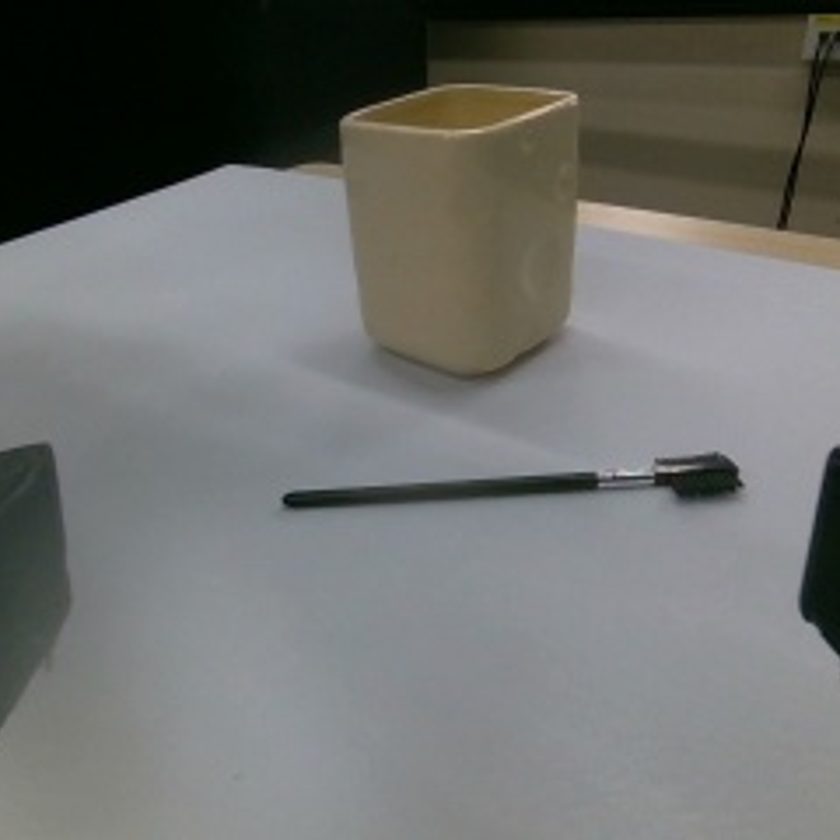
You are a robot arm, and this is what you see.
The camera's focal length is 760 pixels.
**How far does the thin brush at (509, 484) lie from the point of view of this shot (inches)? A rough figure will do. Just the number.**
11

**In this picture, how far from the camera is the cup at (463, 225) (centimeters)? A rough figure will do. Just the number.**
30

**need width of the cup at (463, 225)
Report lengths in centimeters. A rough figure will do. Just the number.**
10

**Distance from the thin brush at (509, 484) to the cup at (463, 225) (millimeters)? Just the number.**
103

